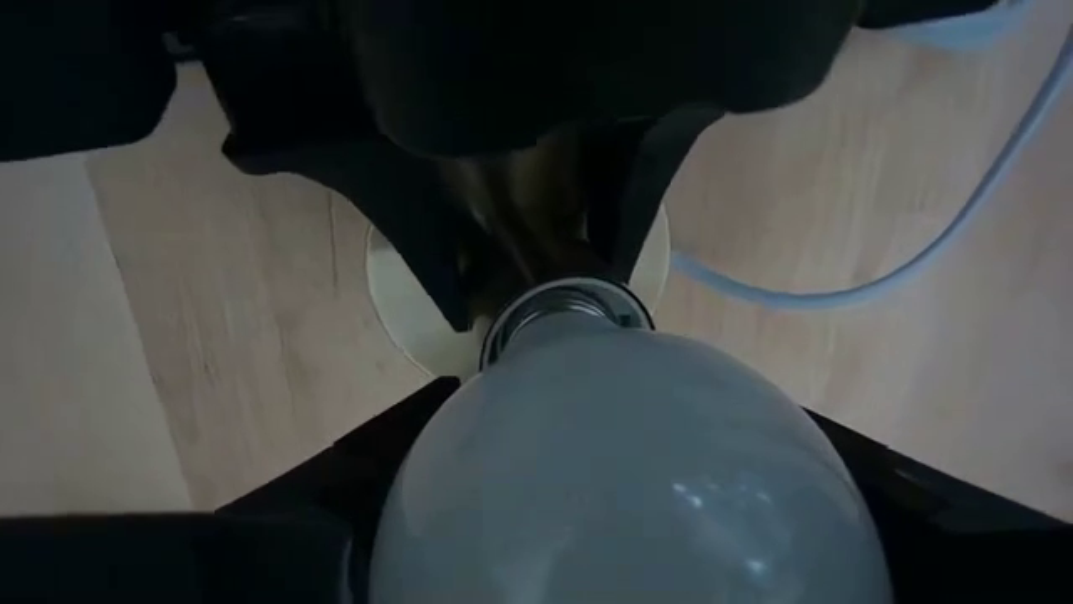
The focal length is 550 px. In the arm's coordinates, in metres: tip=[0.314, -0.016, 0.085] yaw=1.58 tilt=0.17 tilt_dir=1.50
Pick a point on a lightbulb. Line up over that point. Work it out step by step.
Lightbulb: at (621, 462)
Going straight down, the gripper lands at: (528, 264)
Offset right in the image ~ -0.010 m (measured parallel to the ground, though from here the point appears right of the landing spot)
Offset up in the image ~ 0.021 m (measured parallel to the ground, though from here the point appears below the landing spot)
Image right, in the arm's axes = (cos(yaw), sin(yaw)) = (cos(1.58), sin(1.58)) = (-0.009, 1.000)
Image up, in the arm's axes = (-sin(yaw), cos(yaw)) = (-1.000, -0.009)
Move = offset right * image right + offset up * image up = -0.010 * (-0.009, 1.000) + 0.021 * (-1.000, -0.009) = (-0.021, -0.010) m
Goal = tip + move = (0.314, -0.016) + (-0.021, -0.010) = (0.293, -0.026) m
Distance to move = sqrt((-0.021)**2 + (-0.010)**2) = 0.023 m
Lined up before moving (within 0.02 m)? 0.023 >= 0.02, so no
